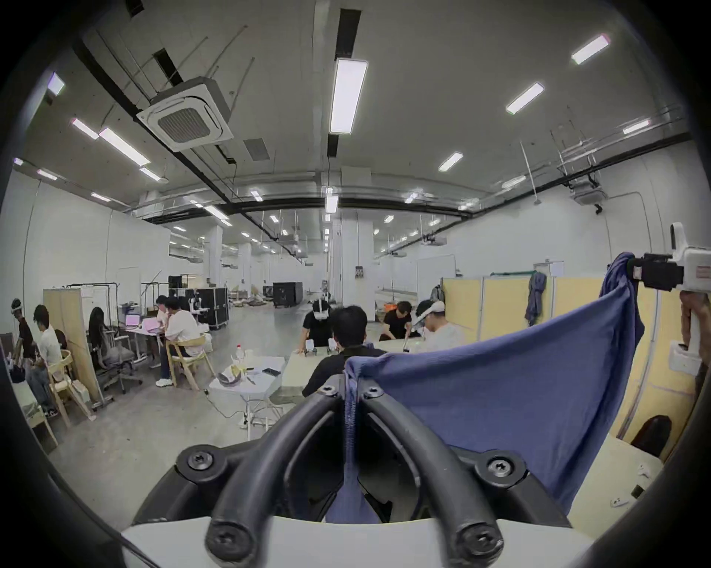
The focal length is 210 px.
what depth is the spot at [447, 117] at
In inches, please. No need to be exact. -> approx. 142 inches
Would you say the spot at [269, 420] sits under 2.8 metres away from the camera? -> yes
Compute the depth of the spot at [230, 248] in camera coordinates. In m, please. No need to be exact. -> approx. 6.84 metres
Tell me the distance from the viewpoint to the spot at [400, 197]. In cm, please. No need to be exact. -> approx. 654 centimetres
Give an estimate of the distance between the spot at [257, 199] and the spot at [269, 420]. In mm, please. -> approx. 5854 millimetres
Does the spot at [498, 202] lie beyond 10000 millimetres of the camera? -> no
